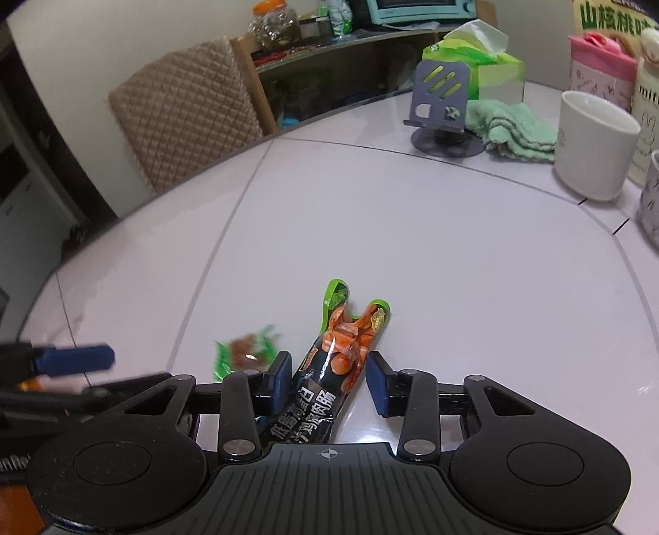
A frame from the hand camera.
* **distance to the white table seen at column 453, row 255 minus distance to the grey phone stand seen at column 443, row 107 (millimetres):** -43
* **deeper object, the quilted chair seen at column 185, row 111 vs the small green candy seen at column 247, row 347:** quilted chair
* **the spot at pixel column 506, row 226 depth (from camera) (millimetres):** 214
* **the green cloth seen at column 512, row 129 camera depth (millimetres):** 244
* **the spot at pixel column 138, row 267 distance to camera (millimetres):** 300
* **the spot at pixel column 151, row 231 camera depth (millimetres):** 340
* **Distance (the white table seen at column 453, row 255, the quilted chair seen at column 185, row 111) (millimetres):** 939
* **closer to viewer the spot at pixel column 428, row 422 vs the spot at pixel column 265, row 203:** spot at pixel column 428, row 422
